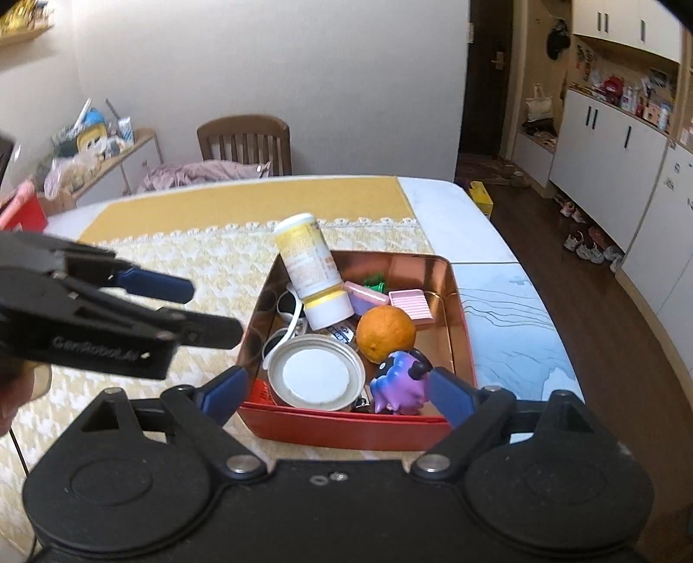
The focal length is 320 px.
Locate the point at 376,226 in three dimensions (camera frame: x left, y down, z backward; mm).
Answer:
(-56, -104, -477)

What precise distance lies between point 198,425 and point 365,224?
1.445 ft

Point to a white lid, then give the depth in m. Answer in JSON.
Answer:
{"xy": [315, 375], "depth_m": 0.247}

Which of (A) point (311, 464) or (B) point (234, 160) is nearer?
(A) point (311, 464)

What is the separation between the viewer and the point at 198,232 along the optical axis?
1.596ft

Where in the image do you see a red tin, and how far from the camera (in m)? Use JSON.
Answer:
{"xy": [346, 427], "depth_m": 0.212}

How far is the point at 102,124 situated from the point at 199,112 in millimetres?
410

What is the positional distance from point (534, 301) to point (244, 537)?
1.375 feet

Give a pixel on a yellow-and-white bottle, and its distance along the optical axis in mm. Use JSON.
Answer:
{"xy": [309, 269], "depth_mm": 291}

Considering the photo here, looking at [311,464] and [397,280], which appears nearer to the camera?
[311,464]

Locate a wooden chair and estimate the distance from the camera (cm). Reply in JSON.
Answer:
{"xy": [246, 143], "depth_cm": 112.5}

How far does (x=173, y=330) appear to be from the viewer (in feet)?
0.416

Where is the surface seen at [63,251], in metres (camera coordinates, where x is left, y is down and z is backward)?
(0.163, -0.026, -0.138)

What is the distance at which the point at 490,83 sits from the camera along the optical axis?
2205mm

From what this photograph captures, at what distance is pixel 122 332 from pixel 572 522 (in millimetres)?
132

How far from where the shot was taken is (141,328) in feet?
0.341

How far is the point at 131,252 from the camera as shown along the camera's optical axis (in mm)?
460

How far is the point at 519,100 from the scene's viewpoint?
2164 mm

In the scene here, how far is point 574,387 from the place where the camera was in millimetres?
267

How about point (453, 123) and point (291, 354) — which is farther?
point (453, 123)

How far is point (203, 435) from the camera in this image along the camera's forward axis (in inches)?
2.50
